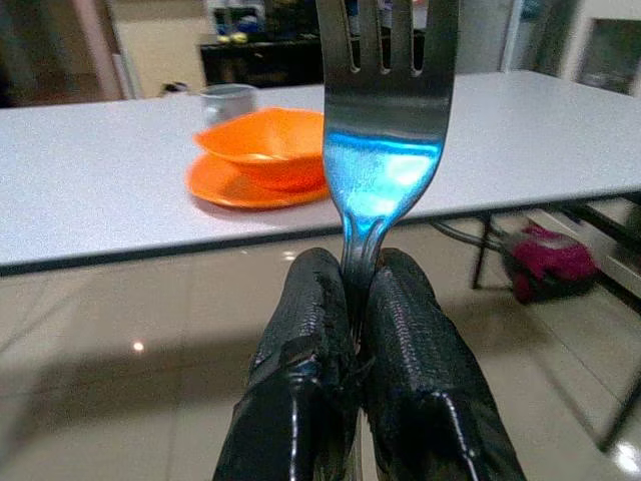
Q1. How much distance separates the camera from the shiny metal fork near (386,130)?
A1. 10.7 centimeters

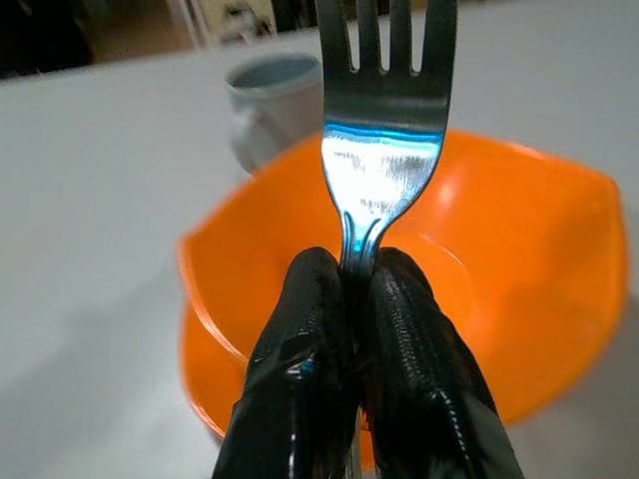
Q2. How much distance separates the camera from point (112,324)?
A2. 24.9 centimeters

